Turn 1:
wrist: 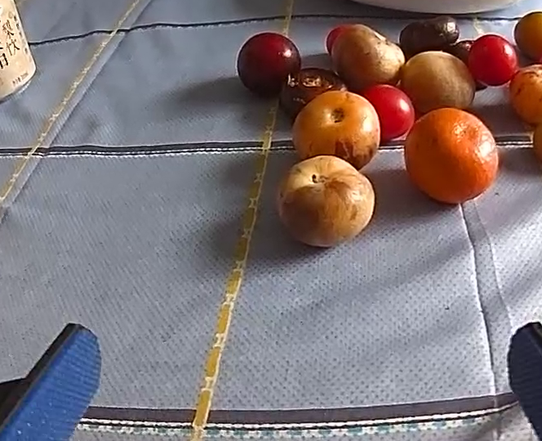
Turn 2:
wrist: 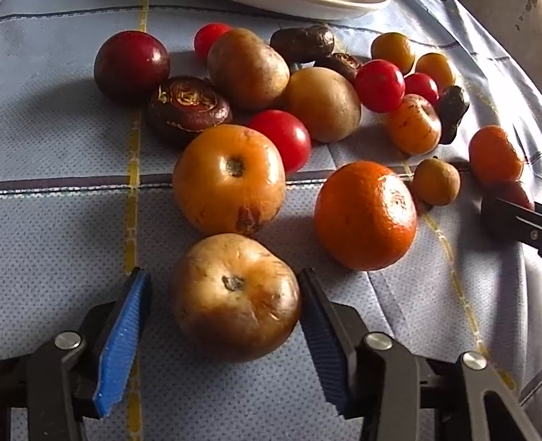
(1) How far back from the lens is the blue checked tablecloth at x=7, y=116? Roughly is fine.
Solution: About 14 centimetres.
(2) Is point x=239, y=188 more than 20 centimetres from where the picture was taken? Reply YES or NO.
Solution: NO.
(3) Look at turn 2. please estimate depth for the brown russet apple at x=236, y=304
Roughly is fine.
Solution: About 10 centimetres.
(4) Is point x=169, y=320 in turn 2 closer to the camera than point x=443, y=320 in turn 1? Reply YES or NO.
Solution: YES.
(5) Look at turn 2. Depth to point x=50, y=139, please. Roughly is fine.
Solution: About 14 centimetres.
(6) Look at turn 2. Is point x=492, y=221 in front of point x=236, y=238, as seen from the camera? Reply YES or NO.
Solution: NO.
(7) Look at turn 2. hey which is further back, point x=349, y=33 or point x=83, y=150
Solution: Point x=349, y=33.
